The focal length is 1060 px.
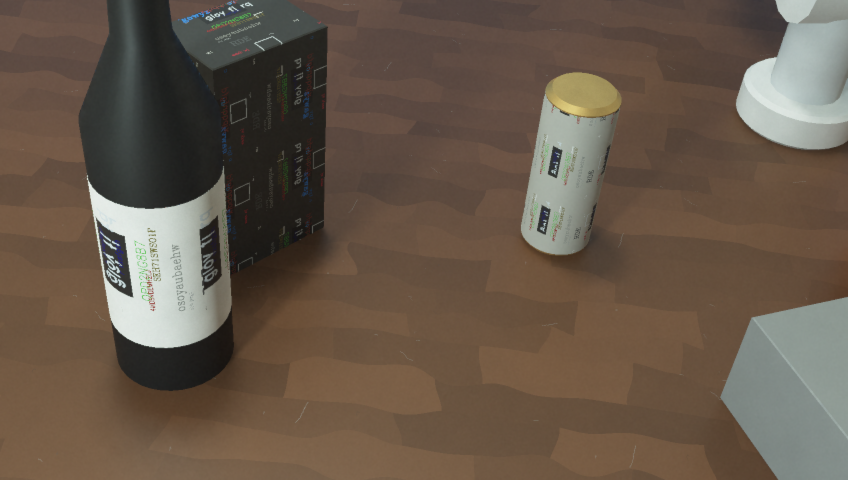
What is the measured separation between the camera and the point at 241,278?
0.76 metres

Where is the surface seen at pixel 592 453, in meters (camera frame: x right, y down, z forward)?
(0.105, 0.134, 0.665)

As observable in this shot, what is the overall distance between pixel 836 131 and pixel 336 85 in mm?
442

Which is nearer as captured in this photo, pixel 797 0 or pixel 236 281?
pixel 236 281

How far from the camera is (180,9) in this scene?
1039mm

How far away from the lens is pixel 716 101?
0.99 metres

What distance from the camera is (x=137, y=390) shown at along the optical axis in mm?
675

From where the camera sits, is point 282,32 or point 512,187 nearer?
point 282,32

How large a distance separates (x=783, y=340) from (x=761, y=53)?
0.50 meters

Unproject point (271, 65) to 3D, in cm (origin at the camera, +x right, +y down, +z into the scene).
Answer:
(-9.7, -11.1, 67.7)

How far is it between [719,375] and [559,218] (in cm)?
15.8

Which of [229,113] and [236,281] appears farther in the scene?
[236,281]

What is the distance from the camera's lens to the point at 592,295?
774 mm

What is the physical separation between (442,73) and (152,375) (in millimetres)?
442

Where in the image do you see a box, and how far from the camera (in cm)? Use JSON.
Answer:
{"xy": [265, 118], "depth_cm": 69.9}

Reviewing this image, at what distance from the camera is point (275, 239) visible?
77.4 cm

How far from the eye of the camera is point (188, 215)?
1.940ft

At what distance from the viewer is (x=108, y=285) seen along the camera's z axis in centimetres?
63.7
